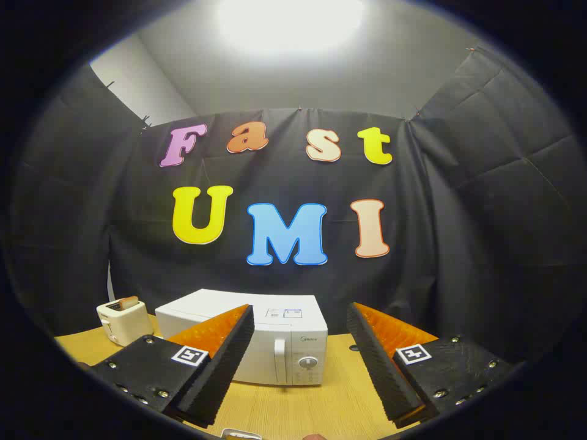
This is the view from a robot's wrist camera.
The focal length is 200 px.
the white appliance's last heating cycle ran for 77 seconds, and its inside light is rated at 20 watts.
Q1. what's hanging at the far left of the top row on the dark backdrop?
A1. it's a pinkish-purple letter f.

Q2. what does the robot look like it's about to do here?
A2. probably use or open the microwave

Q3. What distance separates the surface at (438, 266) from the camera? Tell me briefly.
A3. Somewhere near 24.4 inches.

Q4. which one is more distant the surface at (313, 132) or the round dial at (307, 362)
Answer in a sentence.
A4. The surface at (313, 132) is deeper.

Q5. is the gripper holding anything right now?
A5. no, nothing

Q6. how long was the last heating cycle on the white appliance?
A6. 77 seconds

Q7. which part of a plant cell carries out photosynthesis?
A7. the chloroplast

